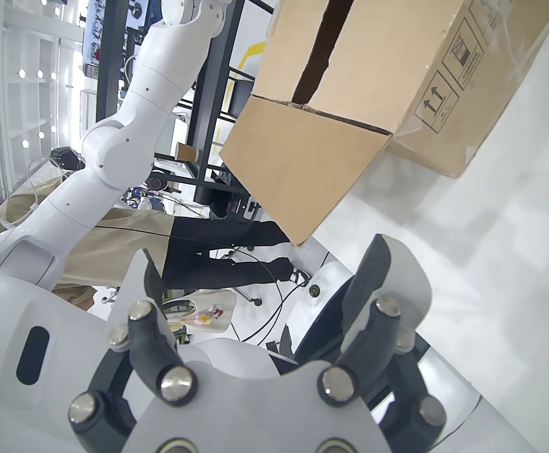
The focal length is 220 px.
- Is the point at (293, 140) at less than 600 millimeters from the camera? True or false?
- true
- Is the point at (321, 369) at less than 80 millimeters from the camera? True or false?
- true
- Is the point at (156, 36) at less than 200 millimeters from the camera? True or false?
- false
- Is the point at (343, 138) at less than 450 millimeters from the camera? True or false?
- true
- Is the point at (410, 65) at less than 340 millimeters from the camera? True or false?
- true
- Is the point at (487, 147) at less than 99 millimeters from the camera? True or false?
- false
